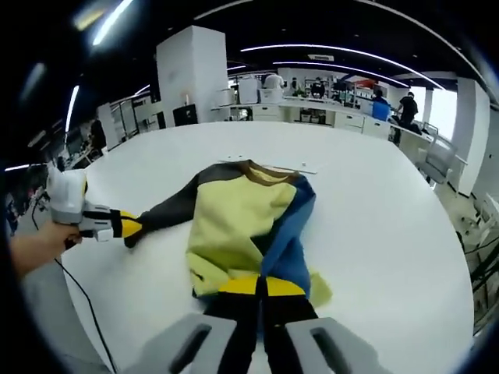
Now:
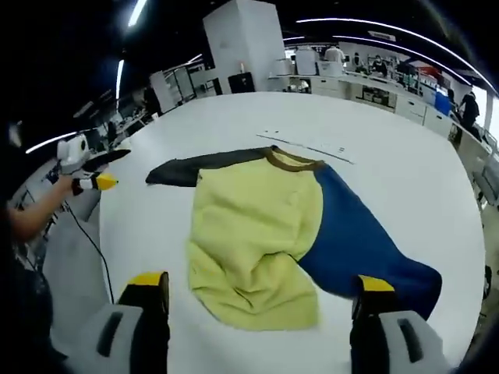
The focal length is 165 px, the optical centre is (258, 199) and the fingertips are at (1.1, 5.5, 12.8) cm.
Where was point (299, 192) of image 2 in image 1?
[280, 201]
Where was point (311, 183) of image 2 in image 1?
[291, 193]
